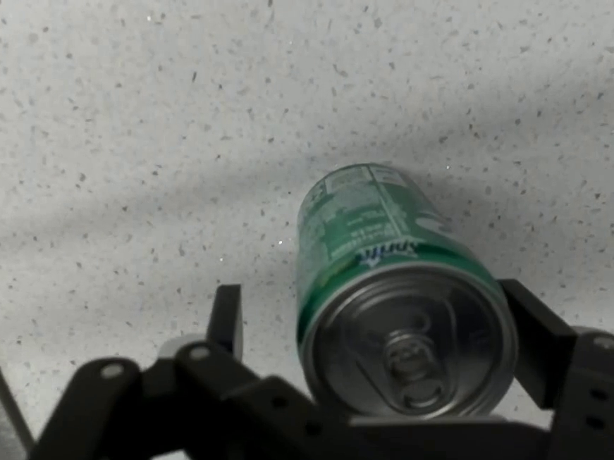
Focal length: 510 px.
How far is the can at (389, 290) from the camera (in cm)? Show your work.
Real span ~ 5.2 cm
Edge pixels: (298, 291), (501, 289)
Span in pixels = sqrt((501 - 298)**2 + (291 - 289)**2) = 203 px
Distance = focal length * real span / span in pixels = 510 * 5.2 / 203 = 13.1 cm
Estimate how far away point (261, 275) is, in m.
0.237
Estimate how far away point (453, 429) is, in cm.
9.3
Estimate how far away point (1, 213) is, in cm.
22.6
